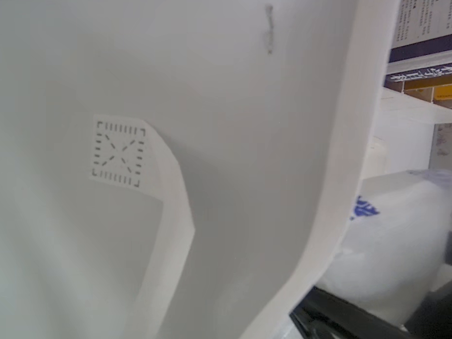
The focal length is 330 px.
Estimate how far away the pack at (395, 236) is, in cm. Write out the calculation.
Actual size ~ 5.5 cm
Edge pixels: (363, 309), (427, 169)
Size in the image = sqrt((427 - 363)**2 + (309 - 169)**2) = 154 px
Distance = focal length * actual size / size in the image = 330 * 5.5 / 154 = 11.8 cm
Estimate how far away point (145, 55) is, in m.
0.101
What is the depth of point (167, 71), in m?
0.097
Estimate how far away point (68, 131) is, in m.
0.119
